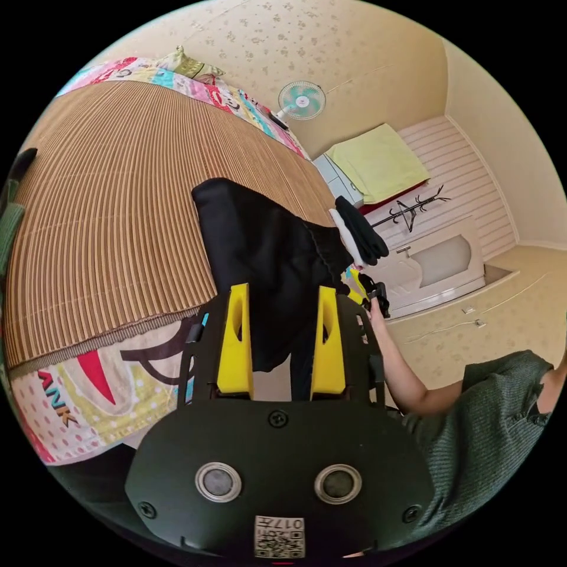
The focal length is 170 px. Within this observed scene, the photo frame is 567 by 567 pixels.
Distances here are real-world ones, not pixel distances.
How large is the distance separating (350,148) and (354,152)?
0.258ft

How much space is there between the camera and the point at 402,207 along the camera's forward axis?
1.808 meters

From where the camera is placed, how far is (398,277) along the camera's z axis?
6.884 feet

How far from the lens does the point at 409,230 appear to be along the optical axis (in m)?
1.862

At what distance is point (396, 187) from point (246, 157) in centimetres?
212.7

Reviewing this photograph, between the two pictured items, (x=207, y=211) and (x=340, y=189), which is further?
(x=340, y=189)

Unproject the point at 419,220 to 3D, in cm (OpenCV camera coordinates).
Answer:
(183.8, -93.4, 174.6)

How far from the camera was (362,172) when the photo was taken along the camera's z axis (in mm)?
1715

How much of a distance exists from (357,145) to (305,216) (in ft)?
6.945

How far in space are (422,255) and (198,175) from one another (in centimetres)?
261.2

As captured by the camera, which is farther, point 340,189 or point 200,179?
point 340,189

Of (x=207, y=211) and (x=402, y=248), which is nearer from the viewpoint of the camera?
(x=207, y=211)

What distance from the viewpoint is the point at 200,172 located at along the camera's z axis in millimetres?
277

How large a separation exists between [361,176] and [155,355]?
97.07 inches

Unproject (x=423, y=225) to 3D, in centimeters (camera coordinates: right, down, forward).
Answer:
(189.2, -86.7, 172.9)

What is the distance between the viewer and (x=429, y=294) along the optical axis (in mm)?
1900

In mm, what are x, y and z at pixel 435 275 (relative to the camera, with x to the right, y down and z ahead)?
(2116, -182, 1791)

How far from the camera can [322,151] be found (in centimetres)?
180.1

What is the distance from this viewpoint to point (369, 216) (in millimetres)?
2115

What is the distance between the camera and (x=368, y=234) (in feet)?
2.780

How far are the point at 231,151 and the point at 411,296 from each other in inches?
105.05
